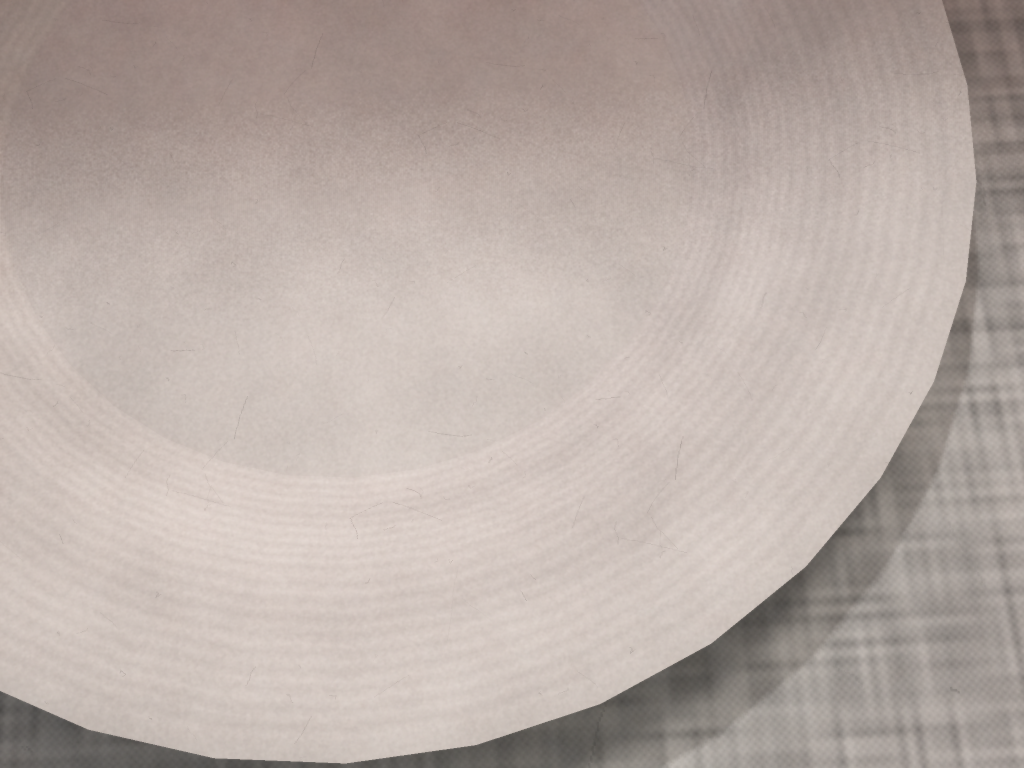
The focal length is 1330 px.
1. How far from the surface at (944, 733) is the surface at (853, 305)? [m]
0.07 metres.
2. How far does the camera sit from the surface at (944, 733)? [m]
0.21 metres.
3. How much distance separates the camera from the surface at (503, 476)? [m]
0.22 metres.
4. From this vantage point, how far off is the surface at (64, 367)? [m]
0.23 metres.
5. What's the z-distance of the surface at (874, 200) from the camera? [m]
0.23 metres.
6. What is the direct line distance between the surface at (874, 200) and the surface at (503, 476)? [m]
0.08 metres.
